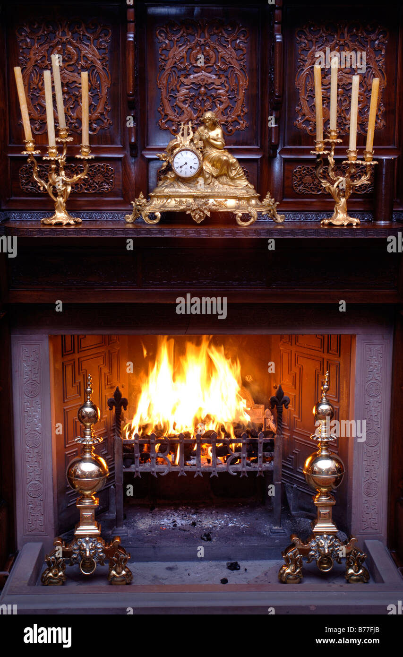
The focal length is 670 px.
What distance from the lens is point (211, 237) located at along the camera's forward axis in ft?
9.01

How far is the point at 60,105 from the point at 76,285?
75 centimetres

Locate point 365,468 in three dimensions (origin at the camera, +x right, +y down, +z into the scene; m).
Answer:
(0.77, 0.66, 3.14)

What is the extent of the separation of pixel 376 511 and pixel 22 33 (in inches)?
108

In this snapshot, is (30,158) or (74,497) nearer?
(30,158)

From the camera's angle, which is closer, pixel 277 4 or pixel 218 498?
pixel 277 4

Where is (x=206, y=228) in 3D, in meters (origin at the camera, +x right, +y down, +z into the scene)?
(0.02, -0.41, 2.74)

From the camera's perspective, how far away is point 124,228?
272cm

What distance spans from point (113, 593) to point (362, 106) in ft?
7.99

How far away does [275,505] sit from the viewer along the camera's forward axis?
3299mm

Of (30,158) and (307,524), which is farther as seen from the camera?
(307,524)

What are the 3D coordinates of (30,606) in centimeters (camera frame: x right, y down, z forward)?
(-70, 114, 274)

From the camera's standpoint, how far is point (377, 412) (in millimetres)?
3107

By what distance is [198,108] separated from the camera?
3.09 meters

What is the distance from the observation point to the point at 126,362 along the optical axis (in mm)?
3713

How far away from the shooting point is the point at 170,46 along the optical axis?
3.04 metres

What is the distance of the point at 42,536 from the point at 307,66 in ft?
8.20

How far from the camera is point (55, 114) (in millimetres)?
3064

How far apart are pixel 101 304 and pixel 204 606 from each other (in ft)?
4.45

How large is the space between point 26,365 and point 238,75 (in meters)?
1.65

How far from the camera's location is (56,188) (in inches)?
114
